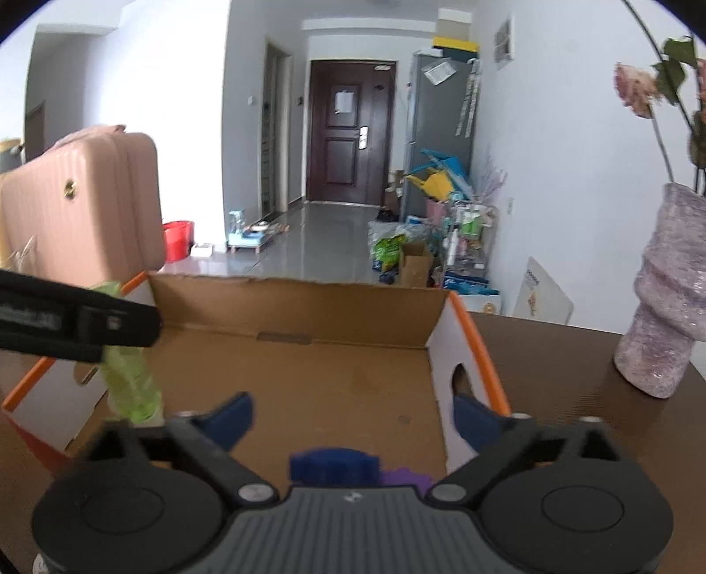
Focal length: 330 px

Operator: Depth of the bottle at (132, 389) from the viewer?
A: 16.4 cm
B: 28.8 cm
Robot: A
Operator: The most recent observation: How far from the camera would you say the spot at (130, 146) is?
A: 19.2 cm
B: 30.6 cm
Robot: B
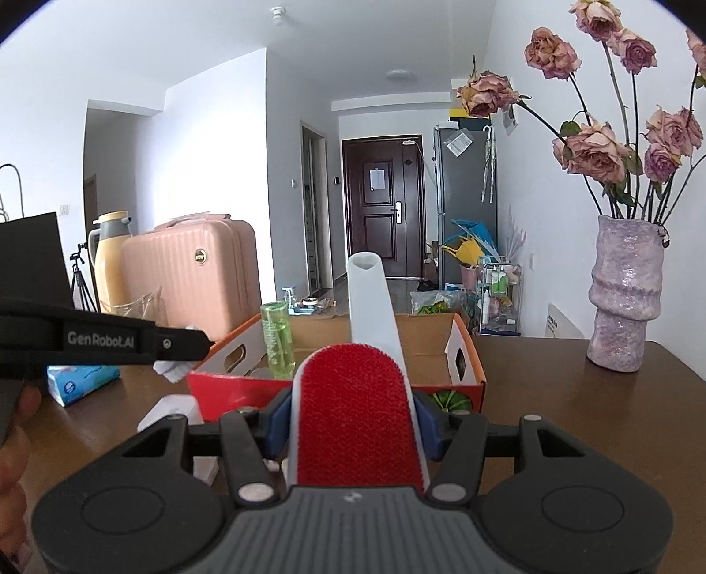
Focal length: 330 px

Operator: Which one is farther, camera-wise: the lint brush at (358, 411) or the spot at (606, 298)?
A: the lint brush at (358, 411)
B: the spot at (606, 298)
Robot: B
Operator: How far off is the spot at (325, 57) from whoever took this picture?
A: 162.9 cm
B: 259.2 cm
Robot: B
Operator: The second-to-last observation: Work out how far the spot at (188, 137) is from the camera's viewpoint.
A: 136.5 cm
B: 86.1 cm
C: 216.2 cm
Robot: C
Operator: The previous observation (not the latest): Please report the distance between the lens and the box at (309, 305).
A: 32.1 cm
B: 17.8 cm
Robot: A
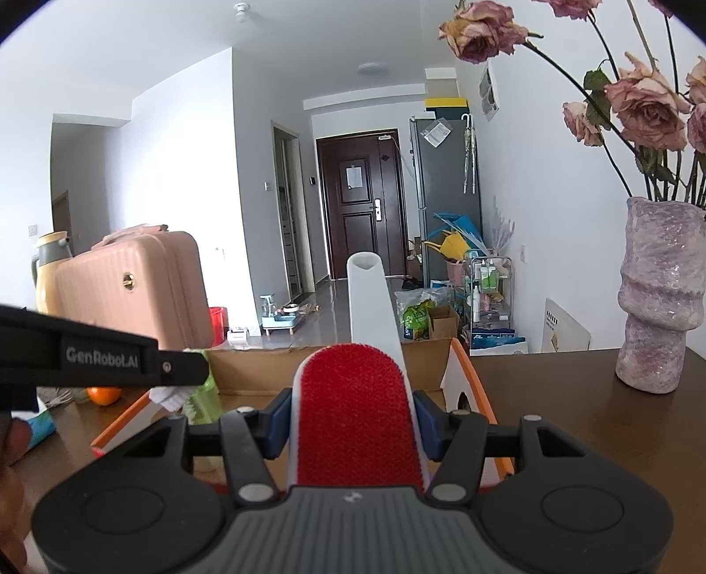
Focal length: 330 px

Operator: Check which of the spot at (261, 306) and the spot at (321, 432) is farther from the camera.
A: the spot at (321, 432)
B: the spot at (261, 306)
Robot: B
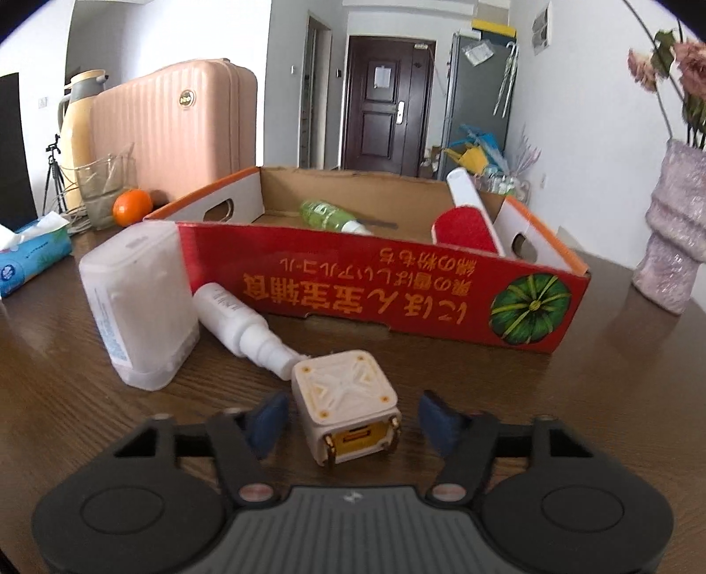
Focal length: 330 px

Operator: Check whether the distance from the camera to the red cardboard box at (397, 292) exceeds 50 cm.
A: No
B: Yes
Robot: A
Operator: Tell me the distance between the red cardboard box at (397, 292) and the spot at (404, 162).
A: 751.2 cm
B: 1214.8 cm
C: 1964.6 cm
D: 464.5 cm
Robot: D
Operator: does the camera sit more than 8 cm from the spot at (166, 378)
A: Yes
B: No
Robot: A
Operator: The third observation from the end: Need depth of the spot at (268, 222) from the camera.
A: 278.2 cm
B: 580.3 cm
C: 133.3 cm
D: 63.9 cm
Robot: A
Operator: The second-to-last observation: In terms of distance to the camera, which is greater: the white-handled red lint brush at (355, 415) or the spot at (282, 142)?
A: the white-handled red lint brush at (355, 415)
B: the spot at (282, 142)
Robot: B
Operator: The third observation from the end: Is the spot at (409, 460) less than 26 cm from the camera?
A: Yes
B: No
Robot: A
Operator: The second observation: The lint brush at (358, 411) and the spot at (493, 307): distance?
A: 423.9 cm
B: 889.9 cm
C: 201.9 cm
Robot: C
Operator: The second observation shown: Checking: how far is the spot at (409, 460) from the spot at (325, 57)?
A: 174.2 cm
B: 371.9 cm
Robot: B
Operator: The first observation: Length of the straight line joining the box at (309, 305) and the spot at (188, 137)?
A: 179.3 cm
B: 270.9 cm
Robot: B
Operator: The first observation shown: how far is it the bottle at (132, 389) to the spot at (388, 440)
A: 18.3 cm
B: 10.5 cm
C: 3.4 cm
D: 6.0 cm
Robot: A
